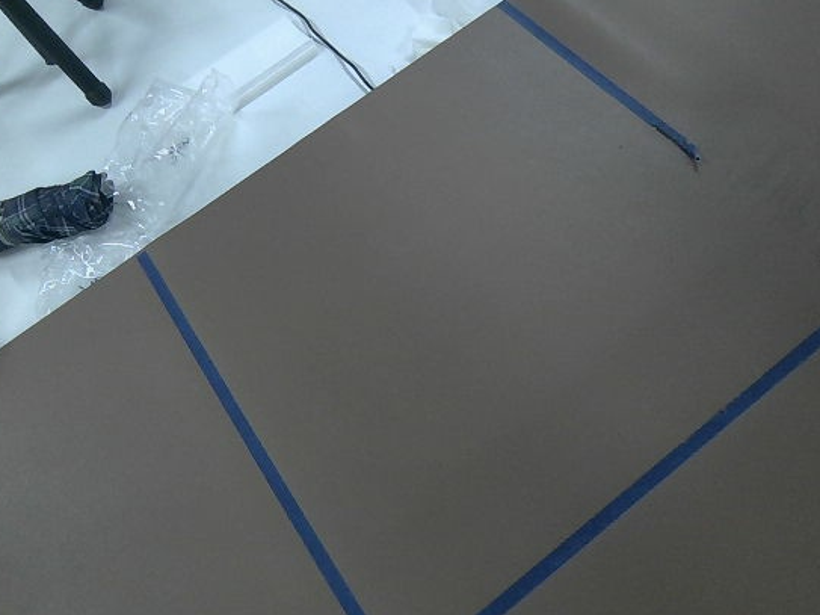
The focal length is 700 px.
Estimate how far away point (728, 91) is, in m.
0.572
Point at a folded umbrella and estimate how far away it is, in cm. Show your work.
Position in the image: (20, 218)
Edges: (13, 197), (27, 245)
Size in pixels = sqrt((27 - 13)^2 + (245 - 197)^2) = 50 px
Physical size ≈ 5.2 cm
Depth = focal length * physical size / size in pixels = 700 * 5.2 / 50 = 72.8 cm
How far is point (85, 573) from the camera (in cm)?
49.4
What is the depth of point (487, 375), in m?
0.504
